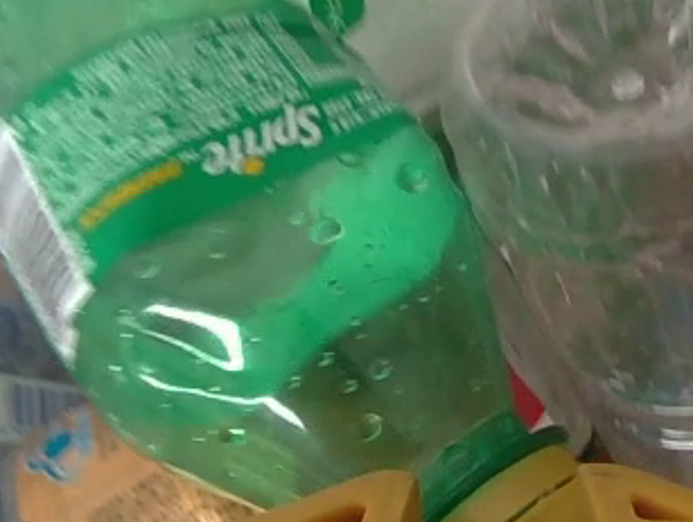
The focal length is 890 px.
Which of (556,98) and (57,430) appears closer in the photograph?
(556,98)

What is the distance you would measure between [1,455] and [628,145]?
0.474 feet

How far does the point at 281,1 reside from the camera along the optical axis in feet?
0.440

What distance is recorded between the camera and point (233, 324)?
0.365ft

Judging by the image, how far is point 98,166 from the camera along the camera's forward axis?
0.385ft

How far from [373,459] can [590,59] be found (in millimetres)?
66

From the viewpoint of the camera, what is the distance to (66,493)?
0.532 feet

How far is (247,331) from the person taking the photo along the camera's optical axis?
0.111 m

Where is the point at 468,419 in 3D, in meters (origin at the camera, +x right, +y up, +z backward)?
(0.015, -0.020, -0.111)

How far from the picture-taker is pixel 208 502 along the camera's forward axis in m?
0.152

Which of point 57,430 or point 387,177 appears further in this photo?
point 57,430

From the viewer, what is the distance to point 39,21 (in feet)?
0.437

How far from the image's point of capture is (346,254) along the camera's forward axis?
112mm

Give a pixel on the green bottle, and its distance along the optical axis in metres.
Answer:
(231, 245), 0.112 metres

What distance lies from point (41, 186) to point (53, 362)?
103 mm

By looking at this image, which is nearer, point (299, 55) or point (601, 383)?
point (299, 55)

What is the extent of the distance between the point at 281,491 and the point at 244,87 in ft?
0.171

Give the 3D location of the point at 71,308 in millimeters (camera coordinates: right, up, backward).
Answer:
(-33, -6, -117)
